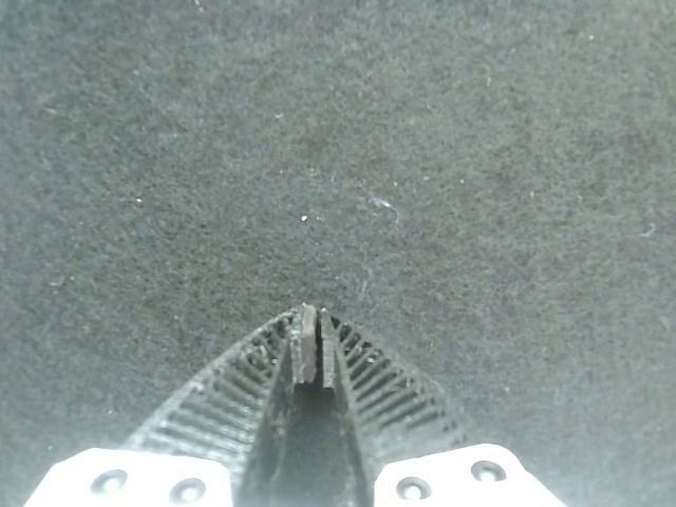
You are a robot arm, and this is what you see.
**Question:** The point at (33, 186): less than 7 cm from camera?
**Answer:** No.

**Question:** What's the distance to the point at (443, 334) from the camera position in cm? Number only.
**Answer:** 12.8

**Question:** Does the point at (509, 284) lie beyond 30 cm of the camera?
**Answer:** No.

